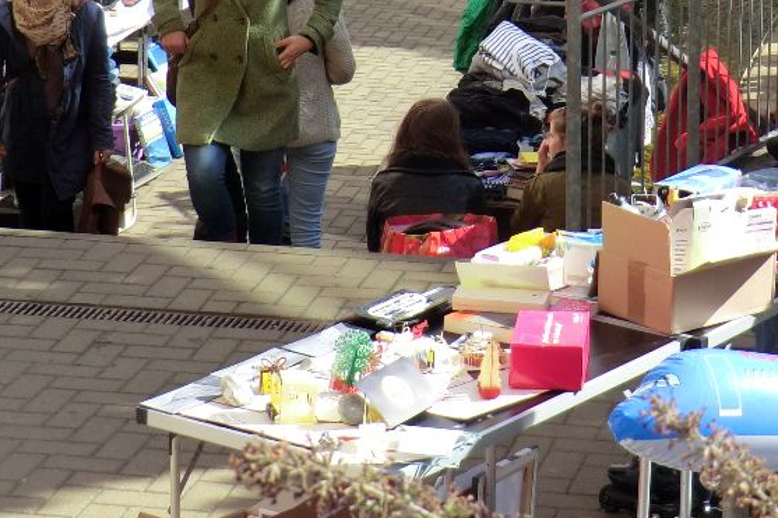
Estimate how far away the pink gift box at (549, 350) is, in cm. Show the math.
Endpoints: (509, 350), (590, 350)
True size ~ 18.9 cm
Apparent size = 590 - 509 = 81 px
Focal length ~ 2190 px
Distance from the camera = focal length * true size / apparent size = 2190 * 18.9 / 81 = 511.0 cm
